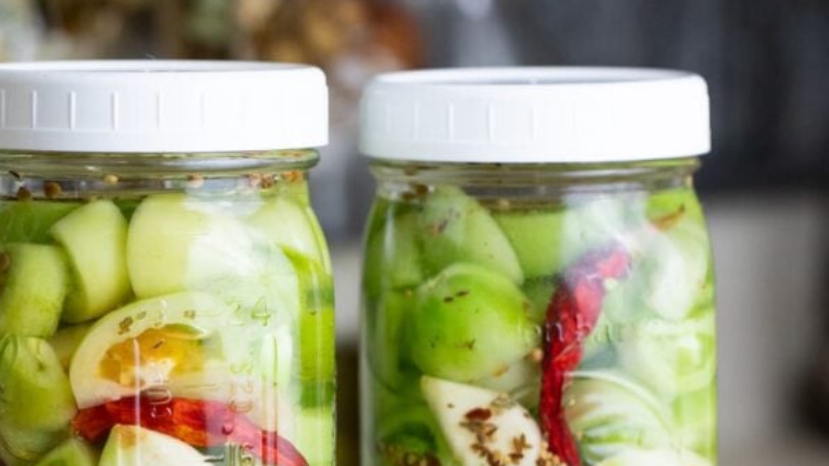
the green tomato at (x=469, y=324) breadth - 3.2 centimetres
the halved green tomato at (x=155, y=349) overall length - 4.2 centimetres
the dried red chili pepper at (x=568, y=357) depth (from camera) - 99.4 centimetres
